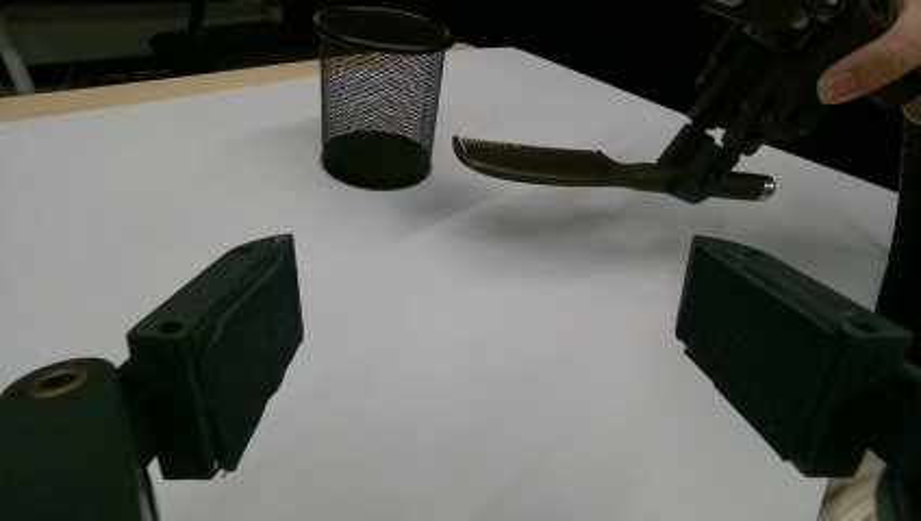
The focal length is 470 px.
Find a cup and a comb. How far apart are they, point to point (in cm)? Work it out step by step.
Cup: at (385, 46), depth ~ 27.1 cm
Comb: at (522, 163), depth ~ 28.3 cm
Gap in the image plane ~ 10.4 cm
Depth gap = 28.3 - 27.1 = 1.2 cm
Straight-line distance = sqrt(gap in the image plane**2 + depth gap**2) = sqrt(10.4**2 + 1.2**2) = 10.5 cm
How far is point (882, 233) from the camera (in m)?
0.412
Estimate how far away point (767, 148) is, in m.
0.536
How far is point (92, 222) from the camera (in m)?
0.264
